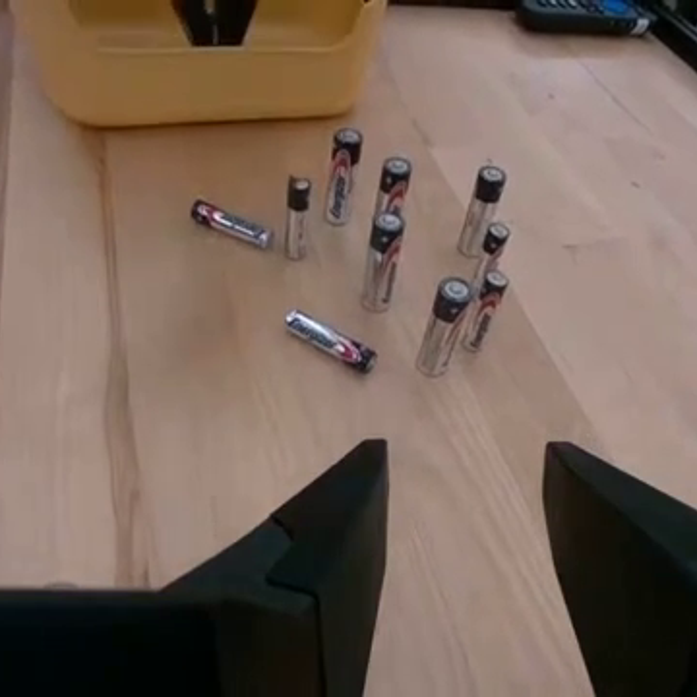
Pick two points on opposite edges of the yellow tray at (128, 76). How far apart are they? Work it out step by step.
Physical size ~ 17.4 cm
Edges: (39, 62), (366, 62)
Size in pixels = 366 - 39 = 327 px
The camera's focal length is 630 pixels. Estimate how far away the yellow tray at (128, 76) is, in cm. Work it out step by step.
Depth = focal length * physical size / size in pixels = 630 * 17.4 / 327 = 33.5 cm
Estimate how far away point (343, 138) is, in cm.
30.2
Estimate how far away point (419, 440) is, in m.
0.256
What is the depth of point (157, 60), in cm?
32.1
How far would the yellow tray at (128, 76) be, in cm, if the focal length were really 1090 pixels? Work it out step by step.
Depth = focal length * physical size / size in pixels = 1090 * 17.4 / 327 = 58.0 cm
